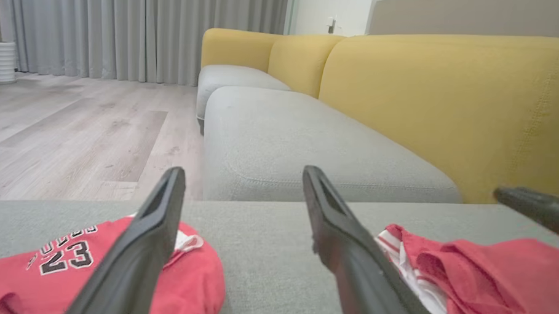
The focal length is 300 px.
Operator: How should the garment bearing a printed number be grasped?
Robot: Gently, by a raised fabric fold
Operator: How far does the crumpled jersey at (2, 293) lie from the point of view of this shot, in cm? Roughly is fine.
Robot: 15
Operator: How far into the scene is the folded red garment at (524, 274), counting from the camera, in cm? Roughly is fine.
Robot: 26
Operator: What's the distance to pixel (487, 295) from the camera position, in cm? Roughly is fine.
Robot: 24
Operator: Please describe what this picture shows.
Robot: Dark gripper fingers extend over a grey surface holding two red garments, with a grey and yellow sofa, a light wooden floor and grey curtains beyond.
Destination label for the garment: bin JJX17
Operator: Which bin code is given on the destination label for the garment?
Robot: The bin code given is JJX17.
Operator: Can you tell me which is farther away, pixel (66, 10) or the grey seat at (279, 145)?
Robot: pixel (66, 10)
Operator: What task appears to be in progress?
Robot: Handling or tidying clothing
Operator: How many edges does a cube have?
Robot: Twelve edges
